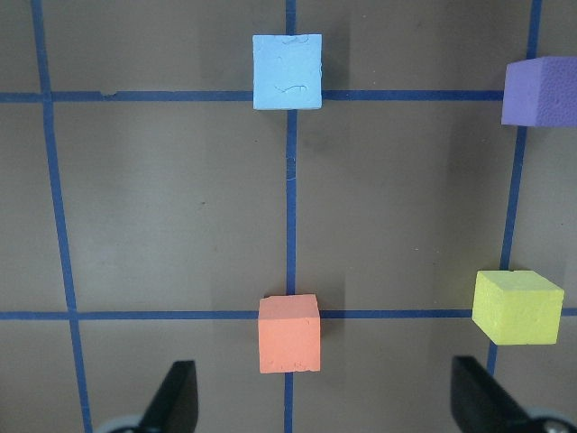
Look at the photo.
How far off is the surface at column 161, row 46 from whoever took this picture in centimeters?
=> 40.9
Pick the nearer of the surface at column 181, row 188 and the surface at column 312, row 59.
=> surface at column 312, row 59
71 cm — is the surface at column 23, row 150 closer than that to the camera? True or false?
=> true
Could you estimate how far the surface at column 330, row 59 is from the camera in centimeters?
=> 41.4
